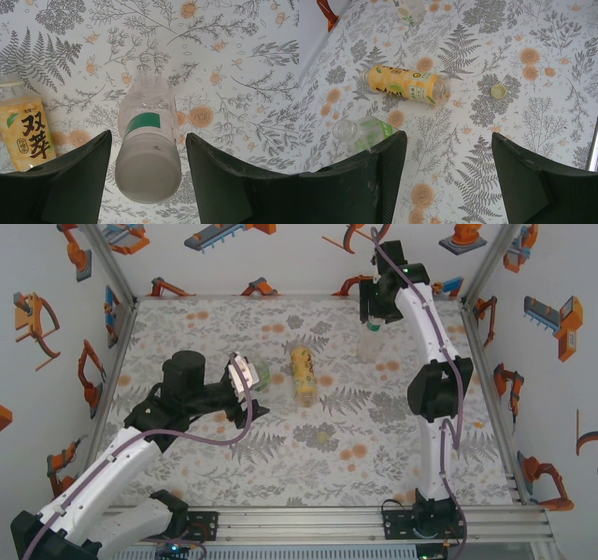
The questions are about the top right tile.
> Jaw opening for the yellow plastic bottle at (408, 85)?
Roughly 0.056 m
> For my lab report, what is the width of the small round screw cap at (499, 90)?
Roughly 0.031 m
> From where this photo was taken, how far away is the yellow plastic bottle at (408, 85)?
Roughly 0.365 m
